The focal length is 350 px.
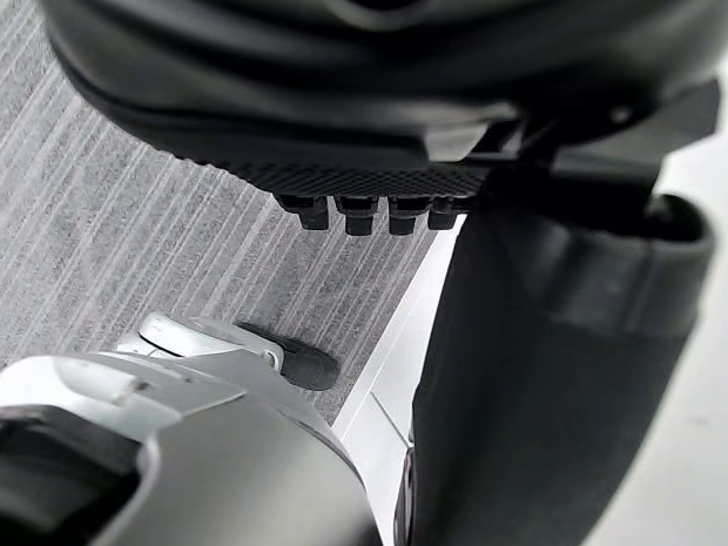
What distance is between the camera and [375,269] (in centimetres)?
61.0

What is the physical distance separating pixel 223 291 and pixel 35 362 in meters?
0.512

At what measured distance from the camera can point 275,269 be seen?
1.925 feet

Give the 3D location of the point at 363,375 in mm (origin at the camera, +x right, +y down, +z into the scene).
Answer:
(1, 175, 589)

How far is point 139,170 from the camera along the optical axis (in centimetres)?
55.6

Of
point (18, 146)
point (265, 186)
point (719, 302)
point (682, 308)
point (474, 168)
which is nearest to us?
point (682, 308)

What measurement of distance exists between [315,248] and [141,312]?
286 mm

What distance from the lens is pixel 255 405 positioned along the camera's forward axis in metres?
0.080

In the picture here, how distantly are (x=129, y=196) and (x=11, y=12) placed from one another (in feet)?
1.087

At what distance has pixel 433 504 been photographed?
61 mm

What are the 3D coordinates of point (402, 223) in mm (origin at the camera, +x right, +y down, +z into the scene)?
(17, -21, 149)

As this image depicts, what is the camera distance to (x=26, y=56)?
0.537 m

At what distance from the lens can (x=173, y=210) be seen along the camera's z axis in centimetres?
56.3

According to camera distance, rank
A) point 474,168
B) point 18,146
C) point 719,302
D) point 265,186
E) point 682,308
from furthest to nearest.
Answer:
point 18,146, point 719,302, point 265,186, point 474,168, point 682,308

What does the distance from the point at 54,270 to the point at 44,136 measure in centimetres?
19.7

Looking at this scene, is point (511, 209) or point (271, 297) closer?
point (511, 209)

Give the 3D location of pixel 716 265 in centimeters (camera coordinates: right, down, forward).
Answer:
(16.5, -0.3, 15.5)

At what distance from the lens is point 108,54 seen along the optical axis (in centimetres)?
4.7

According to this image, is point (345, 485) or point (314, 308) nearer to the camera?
point (345, 485)

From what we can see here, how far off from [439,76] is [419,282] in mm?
541

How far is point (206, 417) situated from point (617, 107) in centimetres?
8.2

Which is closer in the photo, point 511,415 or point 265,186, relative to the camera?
point 511,415

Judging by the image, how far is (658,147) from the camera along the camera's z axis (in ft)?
0.152
